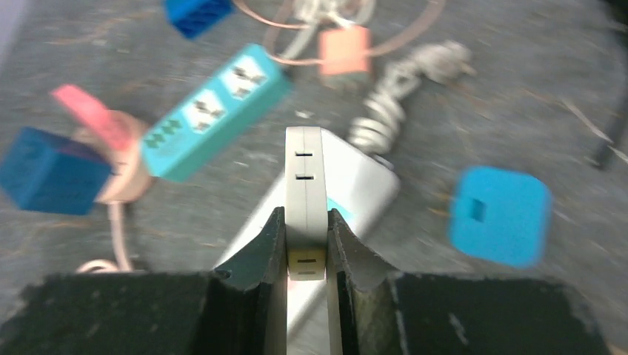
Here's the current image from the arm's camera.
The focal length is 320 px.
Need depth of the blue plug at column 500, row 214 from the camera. 22.2 centimetres
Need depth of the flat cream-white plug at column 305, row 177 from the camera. 12.9 centimetres
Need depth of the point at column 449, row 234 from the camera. 24.6 centimetres
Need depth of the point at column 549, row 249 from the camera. 22.5 centimetres
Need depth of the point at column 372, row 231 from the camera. 26.4 centimetres
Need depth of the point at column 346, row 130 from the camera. 28.8 centimetres
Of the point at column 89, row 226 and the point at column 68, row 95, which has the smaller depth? the point at column 68, row 95
